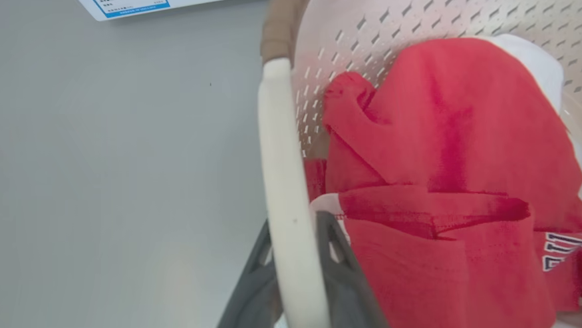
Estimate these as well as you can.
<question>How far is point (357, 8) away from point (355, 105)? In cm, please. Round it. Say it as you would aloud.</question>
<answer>five centimetres</answer>
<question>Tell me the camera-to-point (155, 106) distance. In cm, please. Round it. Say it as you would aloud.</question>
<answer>thirty-five centimetres</answer>
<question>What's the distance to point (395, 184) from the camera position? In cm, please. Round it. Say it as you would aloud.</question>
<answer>sixteen centimetres</answer>
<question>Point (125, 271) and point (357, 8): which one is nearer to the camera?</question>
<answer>point (357, 8)</answer>
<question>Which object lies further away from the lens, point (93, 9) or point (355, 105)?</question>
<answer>point (93, 9)</answer>
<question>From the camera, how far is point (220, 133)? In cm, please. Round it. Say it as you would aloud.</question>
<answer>thirty-five centimetres</answer>
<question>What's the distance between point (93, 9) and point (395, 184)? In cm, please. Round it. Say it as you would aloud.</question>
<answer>thirty-three centimetres</answer>
